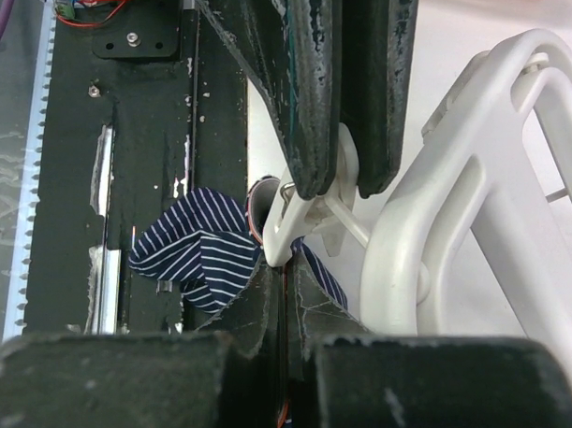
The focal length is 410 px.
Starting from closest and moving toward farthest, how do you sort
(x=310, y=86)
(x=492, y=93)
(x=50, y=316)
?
(x=310, y=86) < (x=492, y=93) < (x=50, y=316)

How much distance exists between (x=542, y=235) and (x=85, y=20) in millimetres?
365

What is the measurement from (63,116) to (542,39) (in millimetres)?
324

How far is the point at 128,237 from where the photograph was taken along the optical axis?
303 millimetres

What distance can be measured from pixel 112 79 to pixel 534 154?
0.346 m

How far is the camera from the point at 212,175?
1.042 ft

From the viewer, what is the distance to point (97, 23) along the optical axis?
33.2cm

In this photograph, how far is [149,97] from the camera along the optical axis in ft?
1.072

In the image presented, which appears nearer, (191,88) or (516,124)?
(516,124)

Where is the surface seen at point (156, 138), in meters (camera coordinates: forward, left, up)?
(0.320, 0.102, 0.060)

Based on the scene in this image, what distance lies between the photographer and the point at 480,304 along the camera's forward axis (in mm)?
297

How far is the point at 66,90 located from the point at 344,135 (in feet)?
1.034

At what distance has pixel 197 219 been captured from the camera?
11.68 inches

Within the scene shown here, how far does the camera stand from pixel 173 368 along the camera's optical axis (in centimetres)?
3.3

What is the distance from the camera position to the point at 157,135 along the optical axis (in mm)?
320

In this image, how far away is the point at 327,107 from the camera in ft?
0.251

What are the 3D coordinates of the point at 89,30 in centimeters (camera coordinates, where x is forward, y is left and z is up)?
(33.3, 16.2, 15.2)

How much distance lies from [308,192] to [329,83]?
0.026 m

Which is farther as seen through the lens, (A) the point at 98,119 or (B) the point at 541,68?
(A) the point at 98,119

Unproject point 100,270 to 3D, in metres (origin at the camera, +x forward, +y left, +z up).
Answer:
(0.295, 0.135, -0.041)

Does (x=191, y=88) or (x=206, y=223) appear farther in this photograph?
(x=191, y=88)

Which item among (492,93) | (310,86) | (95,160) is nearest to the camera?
(310,86)

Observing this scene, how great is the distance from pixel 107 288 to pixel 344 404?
0.298 metres
